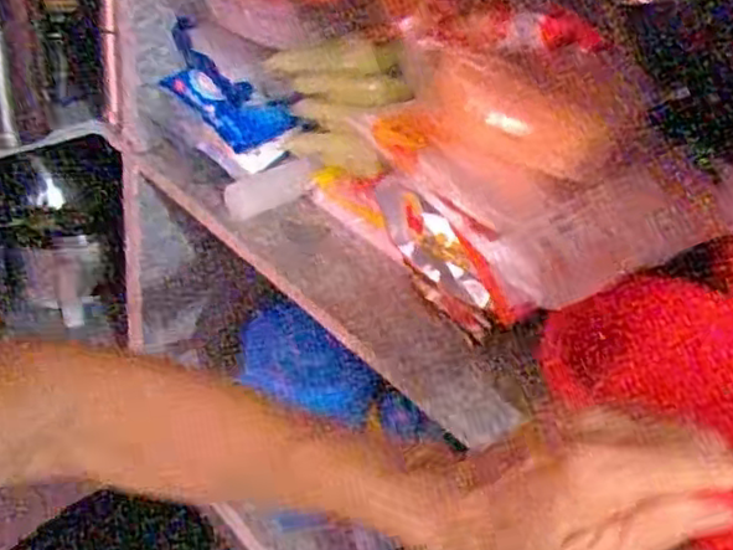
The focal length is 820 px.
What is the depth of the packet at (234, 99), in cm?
80.0
